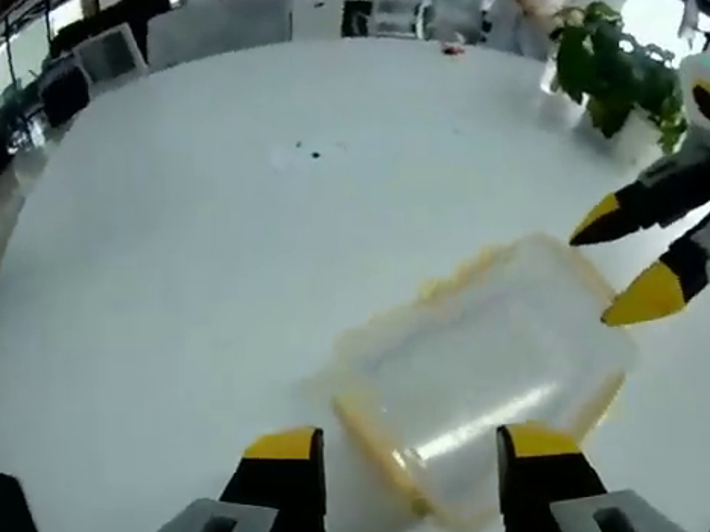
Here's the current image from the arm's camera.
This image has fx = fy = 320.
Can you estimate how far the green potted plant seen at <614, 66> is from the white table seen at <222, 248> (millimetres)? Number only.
628

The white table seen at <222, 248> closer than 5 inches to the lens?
no

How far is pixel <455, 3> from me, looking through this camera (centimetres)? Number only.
169.4

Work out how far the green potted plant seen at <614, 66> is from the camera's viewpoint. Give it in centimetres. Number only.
32.9

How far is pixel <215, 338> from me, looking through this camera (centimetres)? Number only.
21.4

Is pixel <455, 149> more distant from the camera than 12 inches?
yes

